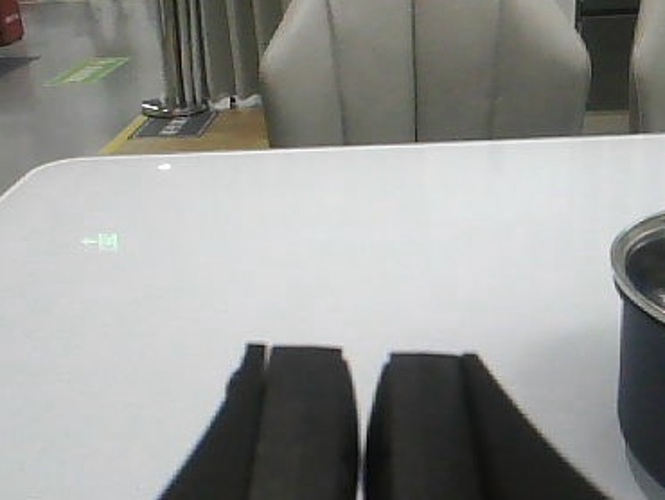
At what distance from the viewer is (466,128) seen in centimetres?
133.2

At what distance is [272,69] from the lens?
1.232 metres

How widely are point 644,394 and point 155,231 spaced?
44.1cm

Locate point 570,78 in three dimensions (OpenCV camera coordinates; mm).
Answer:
(335, -241, 1216)

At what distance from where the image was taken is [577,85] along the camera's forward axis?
1216mm

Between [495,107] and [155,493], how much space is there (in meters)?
0.997

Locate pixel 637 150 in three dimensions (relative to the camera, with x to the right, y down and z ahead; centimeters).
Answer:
(29.7, -9.7, 84.6)

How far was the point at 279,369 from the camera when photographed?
0.110 meters

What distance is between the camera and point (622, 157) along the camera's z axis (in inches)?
32.50

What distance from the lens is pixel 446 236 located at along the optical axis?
26.63 inches

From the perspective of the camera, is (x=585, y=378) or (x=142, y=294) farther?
(x=142, y=294)

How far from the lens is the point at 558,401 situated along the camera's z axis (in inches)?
18.13

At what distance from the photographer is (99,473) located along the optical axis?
0.437m

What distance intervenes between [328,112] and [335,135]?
38 millimetres

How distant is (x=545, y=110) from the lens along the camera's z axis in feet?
4.096

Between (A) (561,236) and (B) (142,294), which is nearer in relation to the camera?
(B) (142,294)

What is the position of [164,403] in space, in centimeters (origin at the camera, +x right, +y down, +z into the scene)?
(-9.1, 8.3, 48.9)

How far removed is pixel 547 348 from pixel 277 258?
227 millimetres

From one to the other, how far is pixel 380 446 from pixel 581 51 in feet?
3.967

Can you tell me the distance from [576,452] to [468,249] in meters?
0.250

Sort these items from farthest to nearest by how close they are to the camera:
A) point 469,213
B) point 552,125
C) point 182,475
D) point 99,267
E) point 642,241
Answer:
point 552,125 > point 469,213 > point 99,267 > point 642,241 > point 182,475

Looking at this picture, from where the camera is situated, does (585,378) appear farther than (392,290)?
No

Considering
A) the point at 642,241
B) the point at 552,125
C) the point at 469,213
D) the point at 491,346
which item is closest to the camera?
the point at 642,241
